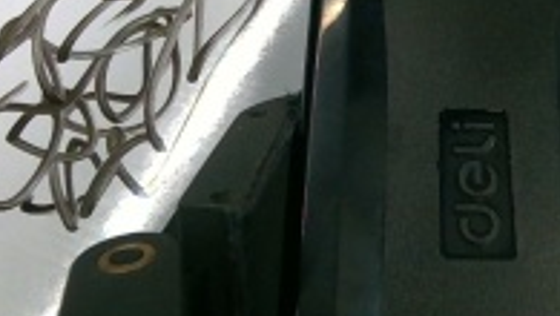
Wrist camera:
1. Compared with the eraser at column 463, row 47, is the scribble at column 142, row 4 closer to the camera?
no
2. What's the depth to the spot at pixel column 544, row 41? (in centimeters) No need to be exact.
Its depth is about 8 centimeters.
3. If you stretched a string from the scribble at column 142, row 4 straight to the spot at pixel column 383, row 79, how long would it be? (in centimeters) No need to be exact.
The distance is about 7 centimeters.
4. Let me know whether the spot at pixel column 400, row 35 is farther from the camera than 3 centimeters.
yes
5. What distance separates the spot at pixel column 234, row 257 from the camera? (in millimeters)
Around 67 millimeters.
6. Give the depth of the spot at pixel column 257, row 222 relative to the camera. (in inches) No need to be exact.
The camera is 3 inches from the spot at pixel column 257, row 222.
